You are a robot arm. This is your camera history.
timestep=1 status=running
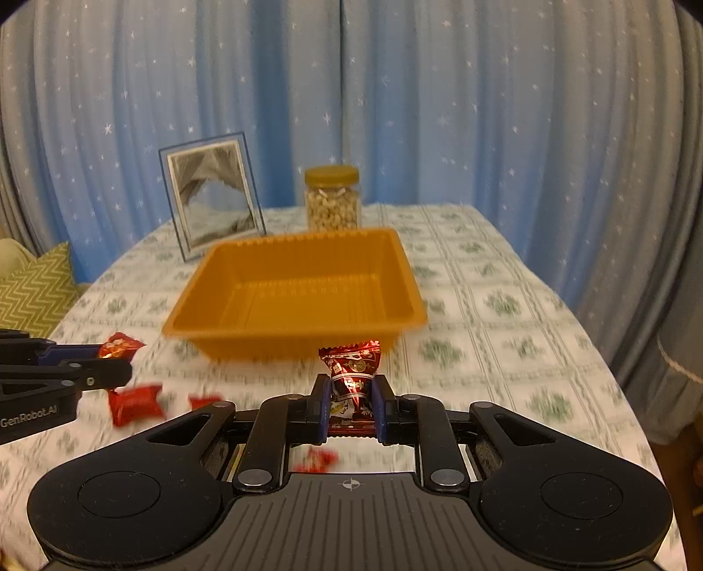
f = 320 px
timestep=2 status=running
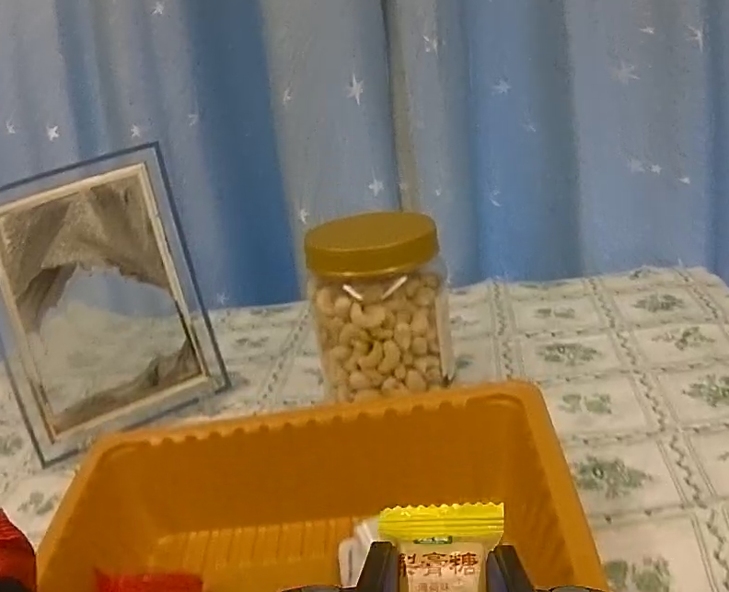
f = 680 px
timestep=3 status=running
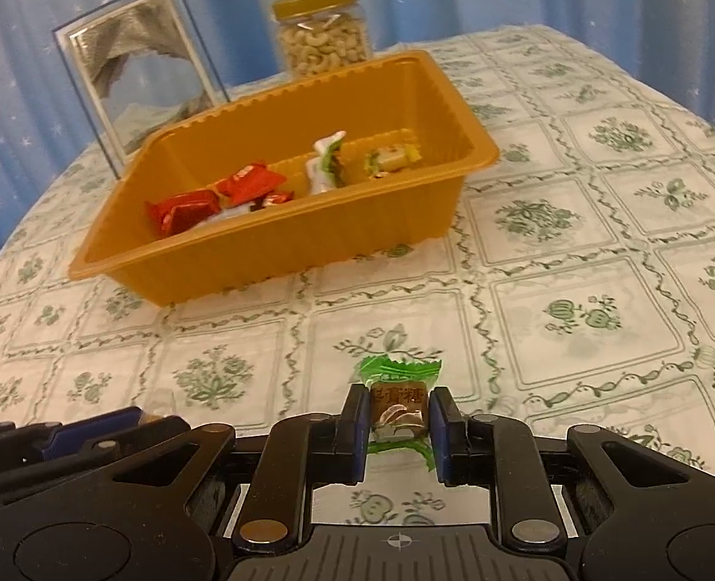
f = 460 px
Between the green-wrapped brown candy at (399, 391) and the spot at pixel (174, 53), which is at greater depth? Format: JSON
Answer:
{"result": "spot at pixel (174, 53)"}
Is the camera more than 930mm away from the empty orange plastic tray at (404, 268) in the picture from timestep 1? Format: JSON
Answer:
{"result": false}
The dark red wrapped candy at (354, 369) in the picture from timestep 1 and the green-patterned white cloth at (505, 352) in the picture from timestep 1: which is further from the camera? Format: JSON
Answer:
{"result": "green-patterned white cloth"}
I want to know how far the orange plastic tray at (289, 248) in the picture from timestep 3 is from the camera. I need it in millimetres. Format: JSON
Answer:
{"result_mm": 273}
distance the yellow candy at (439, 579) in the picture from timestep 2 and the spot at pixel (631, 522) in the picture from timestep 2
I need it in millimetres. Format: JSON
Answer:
{"result_mm": 268}
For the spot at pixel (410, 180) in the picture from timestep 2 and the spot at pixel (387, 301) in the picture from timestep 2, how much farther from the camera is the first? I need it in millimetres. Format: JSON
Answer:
{"result_mm": 280}
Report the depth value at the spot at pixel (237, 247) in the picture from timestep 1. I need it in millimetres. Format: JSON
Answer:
{"result_mm": 459}
